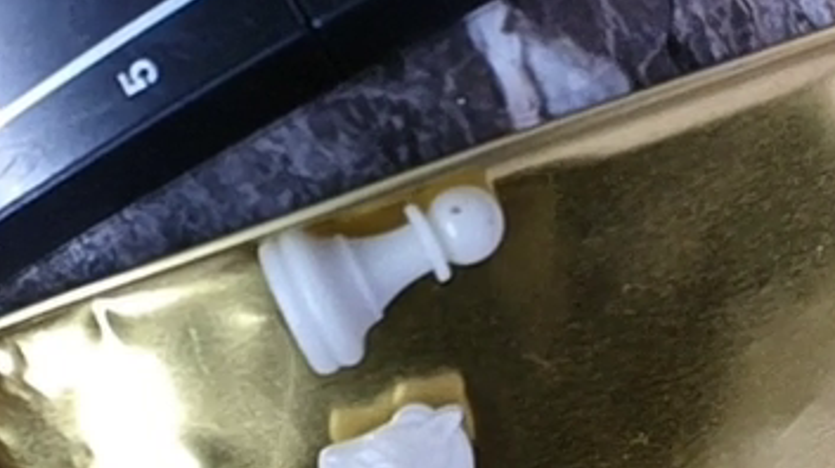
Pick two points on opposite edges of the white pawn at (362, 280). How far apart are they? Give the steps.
True size ≈ 2.4 cm
Opposite edges: (281, 313), (505, 224)
Apparent size = √((505 - 281)² + (313 - 224)²) = 241 px
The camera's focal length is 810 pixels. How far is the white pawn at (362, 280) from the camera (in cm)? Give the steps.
Depth = focal length × true size / apparent size = 810 × 2.4 / 241 = 8.1 cm
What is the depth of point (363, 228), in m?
0.081
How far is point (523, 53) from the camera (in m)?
0.085
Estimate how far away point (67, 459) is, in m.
0.098
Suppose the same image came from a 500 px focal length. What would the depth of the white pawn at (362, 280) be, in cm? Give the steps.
Depth = focal length × true size / apparent size = 500 × 2.4 / 241 = 5.0 cm
